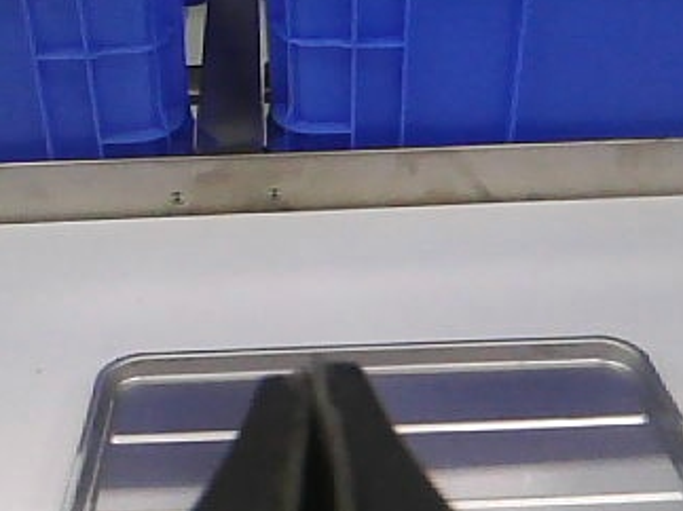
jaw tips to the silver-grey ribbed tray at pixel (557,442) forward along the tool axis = 25.2 cm
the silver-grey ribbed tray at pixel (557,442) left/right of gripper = Right
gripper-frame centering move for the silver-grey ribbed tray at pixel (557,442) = Right 9.9 cm and down 17.8 cm
